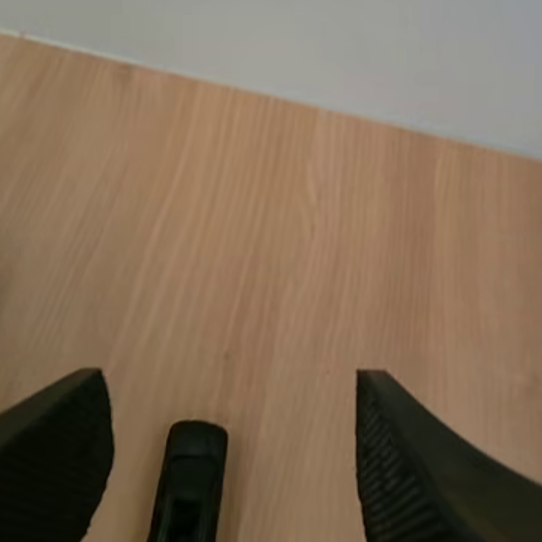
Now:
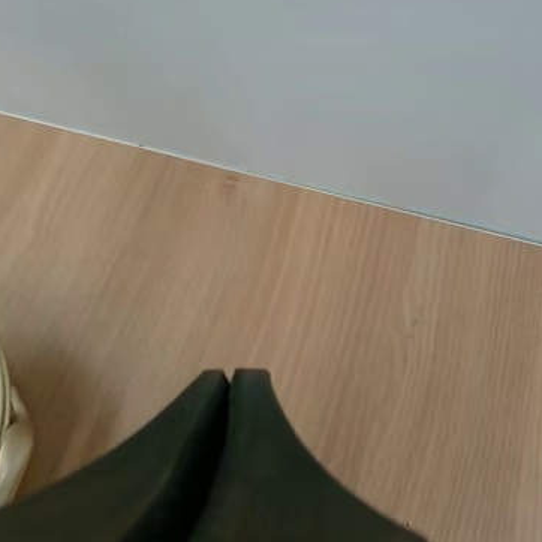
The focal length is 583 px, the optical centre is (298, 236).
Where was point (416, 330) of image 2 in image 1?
[322, 201]
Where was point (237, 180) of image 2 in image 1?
[131, 70]
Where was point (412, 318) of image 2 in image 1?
[317, 191]
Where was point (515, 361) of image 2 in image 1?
[415, 226]
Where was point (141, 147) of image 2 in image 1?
[24, 36]
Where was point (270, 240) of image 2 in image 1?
[170, 123]
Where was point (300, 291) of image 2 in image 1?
[204, 168]
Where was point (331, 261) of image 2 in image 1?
[234, 142]
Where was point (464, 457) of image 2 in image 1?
[377, 308]
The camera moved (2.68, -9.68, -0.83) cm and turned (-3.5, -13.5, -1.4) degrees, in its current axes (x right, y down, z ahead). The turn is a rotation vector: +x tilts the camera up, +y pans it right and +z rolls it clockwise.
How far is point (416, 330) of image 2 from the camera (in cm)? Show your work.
Match in image 1: (322, 201)
Lens distortion: small
With the camera's turn undone = (322, 201) rotated by (3.5, 13.5, 1.4) degrees = (466, 165)
Shift in y = 165 − 330 = -165 px
Pixels from centre = 165 − 236 = -71 px
Depth = (focal length × move down − pixels from centre × move ahead) / shift = (583 × (-9.68) − (-71) × (-0.83)) / (-165) = (-5643.44 − 58.93) / (-165) = -5702.37 / (-165) = 34.6 cm
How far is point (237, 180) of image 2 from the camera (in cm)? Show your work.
Match in image 1: (131, 70)
Lens distortion: small
With the camera's turn undone = (131, 70) rotated by (3.5, 13.5, 1.4) degrees = (275, 35)
Shift in y = 35 − 180 = -145 px
Pixels from centre = 35 − 236 = -201 px
Depth = (focal length × move down − pixels from centre × move ahead) / shift = (583 × (-9.68) − (-201) × (-0.83)) / (-145) = (-5643.44 − 166.83) / (-145) = -5810.27 / (-145) = 40.1 cm
